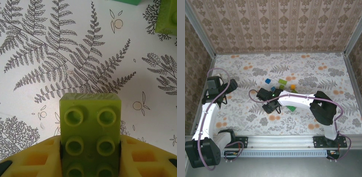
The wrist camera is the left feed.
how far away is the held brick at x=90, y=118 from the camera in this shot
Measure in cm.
7.8 centimetres
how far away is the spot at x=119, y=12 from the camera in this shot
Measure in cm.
11.8 centimetres
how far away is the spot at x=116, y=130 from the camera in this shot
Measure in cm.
7.9 centimetres
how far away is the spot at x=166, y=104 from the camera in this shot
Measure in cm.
13.0 centimetres
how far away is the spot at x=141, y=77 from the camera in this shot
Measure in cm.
12.7 centimetres
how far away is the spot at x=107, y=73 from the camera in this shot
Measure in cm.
12.7 centimetres
